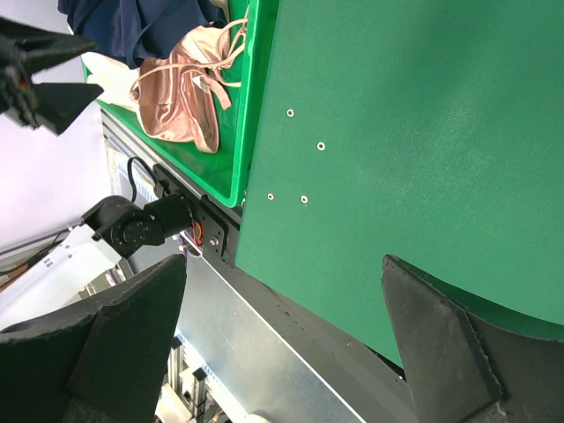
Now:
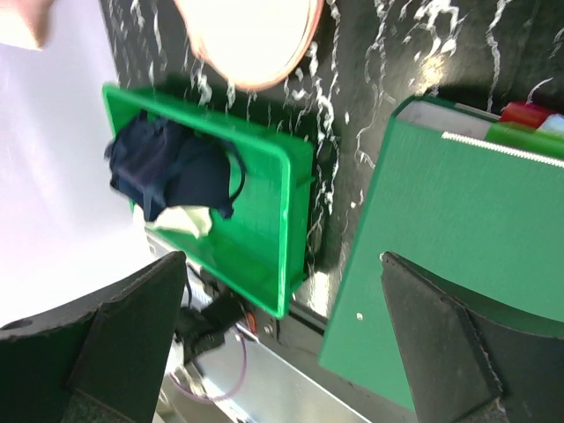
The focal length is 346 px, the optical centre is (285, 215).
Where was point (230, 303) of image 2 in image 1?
[178, 206]
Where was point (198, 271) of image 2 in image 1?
[151, 169]
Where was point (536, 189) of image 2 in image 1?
out of view
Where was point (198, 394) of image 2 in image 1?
hidden
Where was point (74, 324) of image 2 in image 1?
on the gripper
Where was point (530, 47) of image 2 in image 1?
out of view
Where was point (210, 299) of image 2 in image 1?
[157, 199]
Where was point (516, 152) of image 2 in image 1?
out of view
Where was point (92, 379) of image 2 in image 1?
on the gripper
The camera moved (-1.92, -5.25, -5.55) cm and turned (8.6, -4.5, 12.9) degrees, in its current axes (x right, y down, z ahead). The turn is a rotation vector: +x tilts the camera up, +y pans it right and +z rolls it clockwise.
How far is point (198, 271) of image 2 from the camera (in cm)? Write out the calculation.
Match in image 1: (151, 169)
Lens distortion: small
With the camera's turn undone = (151, 169) rotated by (-8.6, 4.5, -12.9) degrees = (181, 248)
Shift in y = 248 - 271 = -23 px
Pixels from centre = 248 - 215 = 33 px
Depth = (focal length × move down - pixels from centre × move ahead) / shift = (346 × (-5.25) - 33 × (-5.55)) / (-23) = (-1816.5 - (-183.15)) / (-23) = -1633.35 / (-23) = 71.0 cm
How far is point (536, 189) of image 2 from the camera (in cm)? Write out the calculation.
Match in image 1: out of view, so can't triangulate
Estimated depth ≈ 21.8 cm
